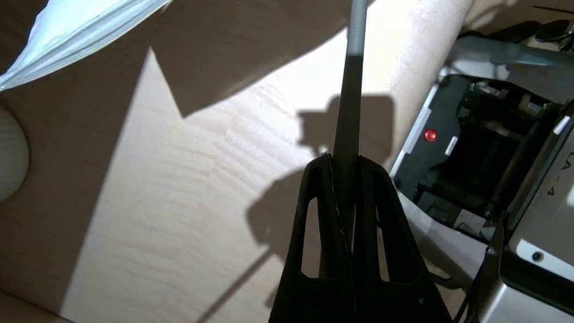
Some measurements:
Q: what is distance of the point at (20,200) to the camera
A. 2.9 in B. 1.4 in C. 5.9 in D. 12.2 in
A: D. 12.2 in
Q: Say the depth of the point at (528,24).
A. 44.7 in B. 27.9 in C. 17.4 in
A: B. 27.9 in
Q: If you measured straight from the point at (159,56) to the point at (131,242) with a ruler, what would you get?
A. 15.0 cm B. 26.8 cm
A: A. 15.0 cm
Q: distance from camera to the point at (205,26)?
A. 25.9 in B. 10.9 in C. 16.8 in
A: B. 10.9 in
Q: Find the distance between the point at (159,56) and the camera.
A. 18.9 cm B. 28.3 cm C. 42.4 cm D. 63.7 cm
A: B. 28.3 cm
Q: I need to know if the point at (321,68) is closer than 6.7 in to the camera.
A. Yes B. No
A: B. No
